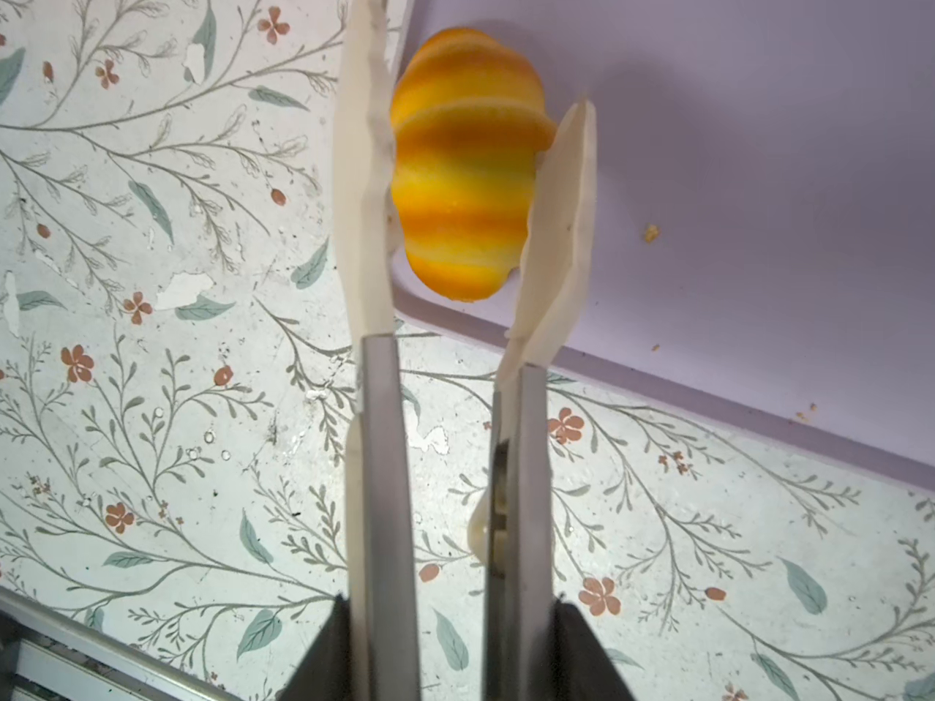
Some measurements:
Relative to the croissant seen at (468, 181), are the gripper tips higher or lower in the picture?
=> lower
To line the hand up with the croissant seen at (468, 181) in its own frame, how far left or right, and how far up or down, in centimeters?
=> right 0.6cm, up 6.1cm
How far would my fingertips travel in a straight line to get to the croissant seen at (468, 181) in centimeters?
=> about 12.3cm
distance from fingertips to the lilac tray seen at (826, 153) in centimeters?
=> about 20.4cm
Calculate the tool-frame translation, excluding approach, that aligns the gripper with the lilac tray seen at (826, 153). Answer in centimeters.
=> right 14.0cm, up 6.7cm
